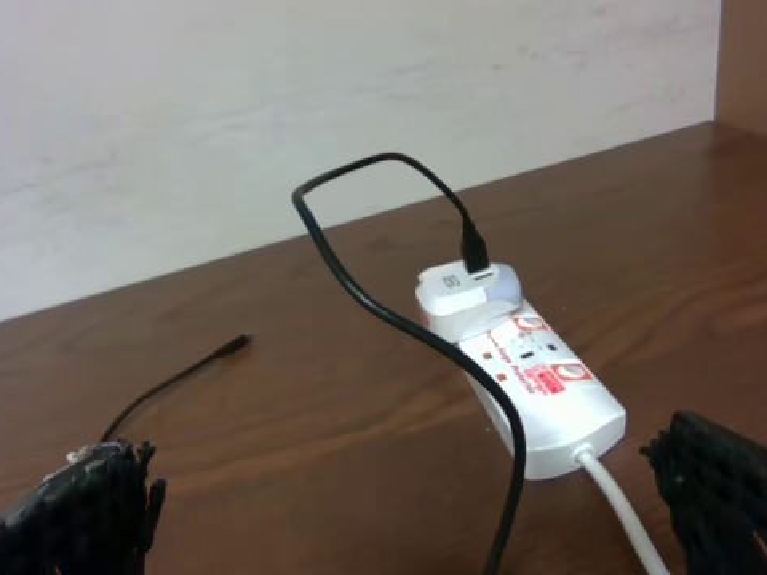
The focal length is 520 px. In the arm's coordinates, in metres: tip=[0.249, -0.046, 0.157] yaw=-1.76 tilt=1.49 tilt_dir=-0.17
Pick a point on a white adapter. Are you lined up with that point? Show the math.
White adapter: pixel (478, 312)
Where the gripper would land, going straight down: below the picture
Gap right in the picture ~ 0.039 m
Gap up in the picture ~ 0.226 m
Picture right, in the arm's axes = (cos(yaw), sin(yaw)) = (cos(-1.76), sin(-1.76)) = (-0.188, -0.982)
Picture up, in the arm's axes = (-sin(yaw), cos(yaw)) = (0.982, -0.188)
Move = gap right * picture right + gap up * picture up = 0.039 * (-0.188, -0.982) + 0.226 * (0.982, -0.188) = (0.215, -0.081) m
Target = tip + move = (0.249, -0.046) + (0.215, -0.081) = (0.464, -0.127) m
Distance to move = sqrt(0.215**2 + (-0.081)**2) = 0.230 m
Lined up (within 0.02 m)? 0.230 >= 0.02, so no
